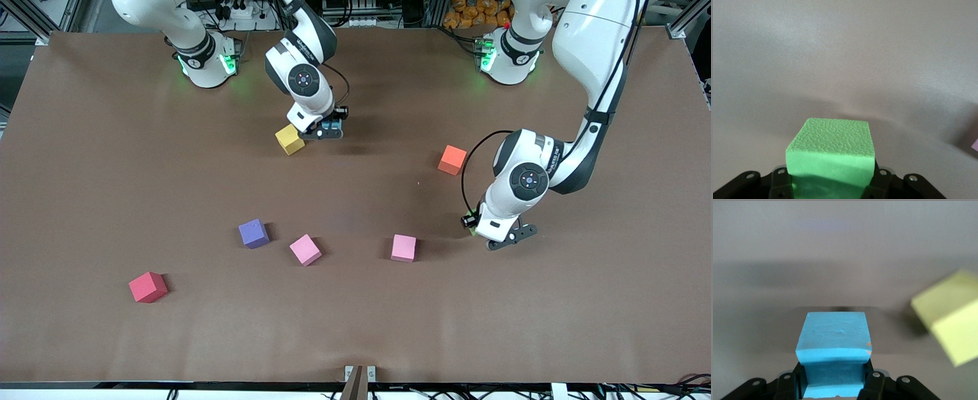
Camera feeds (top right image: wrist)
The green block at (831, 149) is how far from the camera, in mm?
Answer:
about 106 millimetres
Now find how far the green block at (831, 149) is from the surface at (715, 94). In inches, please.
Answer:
about 8.9 inches
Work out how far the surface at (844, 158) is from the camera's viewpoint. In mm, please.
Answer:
about 101 millimetres
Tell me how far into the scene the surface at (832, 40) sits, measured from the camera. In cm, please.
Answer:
about 20.6 centimetres
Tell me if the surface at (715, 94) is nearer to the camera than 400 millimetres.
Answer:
yes
